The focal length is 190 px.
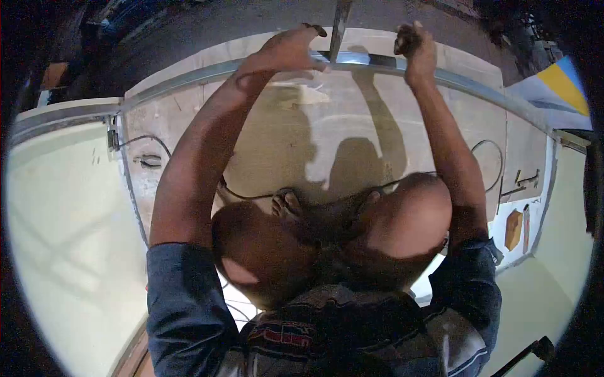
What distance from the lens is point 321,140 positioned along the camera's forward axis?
57.1 centimetres

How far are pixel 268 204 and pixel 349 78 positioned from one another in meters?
0.469

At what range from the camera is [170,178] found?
0.179 meters

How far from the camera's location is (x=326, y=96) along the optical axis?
1.722 ft

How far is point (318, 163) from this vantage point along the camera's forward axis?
589 millimetres

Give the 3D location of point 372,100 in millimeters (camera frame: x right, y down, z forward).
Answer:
(208, -271, 517)

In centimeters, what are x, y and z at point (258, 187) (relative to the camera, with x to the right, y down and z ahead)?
(-14.4, -0.6, 60.0)

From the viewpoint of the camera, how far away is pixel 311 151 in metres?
0.579

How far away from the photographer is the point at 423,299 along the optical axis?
22.7cm

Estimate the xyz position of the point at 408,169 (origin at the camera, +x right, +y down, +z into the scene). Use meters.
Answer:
(0.348, -0.068, 0.576)

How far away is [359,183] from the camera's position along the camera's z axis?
1.968 feet

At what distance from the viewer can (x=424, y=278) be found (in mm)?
281

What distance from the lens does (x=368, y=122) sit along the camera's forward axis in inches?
21.32
